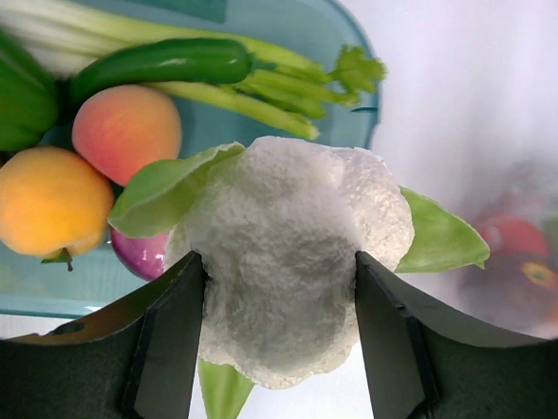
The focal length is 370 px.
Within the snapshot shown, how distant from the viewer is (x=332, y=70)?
11.16 inches

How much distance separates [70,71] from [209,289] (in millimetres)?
227

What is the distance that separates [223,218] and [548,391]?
0.107 meters

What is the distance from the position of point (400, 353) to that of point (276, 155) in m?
0.084

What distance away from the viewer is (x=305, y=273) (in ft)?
0.423

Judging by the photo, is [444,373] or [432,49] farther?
[432,49]

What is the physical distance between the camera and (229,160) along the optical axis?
5.74 inches

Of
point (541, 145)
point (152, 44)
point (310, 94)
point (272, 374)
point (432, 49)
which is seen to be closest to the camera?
point (272, 374)

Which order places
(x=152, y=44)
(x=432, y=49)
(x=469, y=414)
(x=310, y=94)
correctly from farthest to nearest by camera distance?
(x=432, y=49)
(x=310, y=94)
(x=152, y=44)
(x=469, y=414)

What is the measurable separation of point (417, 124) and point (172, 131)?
0.242 metres

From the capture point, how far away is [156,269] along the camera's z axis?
0.271 meters

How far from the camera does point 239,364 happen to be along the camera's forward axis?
133 mm

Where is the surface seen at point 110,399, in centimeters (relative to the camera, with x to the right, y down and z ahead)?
(-2.9, 3.3, 6.4)

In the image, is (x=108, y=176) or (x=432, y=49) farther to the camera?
(x=432, y=49)

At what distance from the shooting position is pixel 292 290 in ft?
0.419

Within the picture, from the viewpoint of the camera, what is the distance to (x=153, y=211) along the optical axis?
0.144m

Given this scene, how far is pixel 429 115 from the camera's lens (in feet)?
1.232

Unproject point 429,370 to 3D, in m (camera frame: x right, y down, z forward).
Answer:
(0.029, 0.031, 0.071)

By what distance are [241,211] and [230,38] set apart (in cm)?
19.0

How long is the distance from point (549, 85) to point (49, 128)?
0.490 m

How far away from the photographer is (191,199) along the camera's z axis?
5.76 inches

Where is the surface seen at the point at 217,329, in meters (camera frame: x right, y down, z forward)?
(-0.022, 0.043, 0.134)

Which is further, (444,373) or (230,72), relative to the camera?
(230,72)
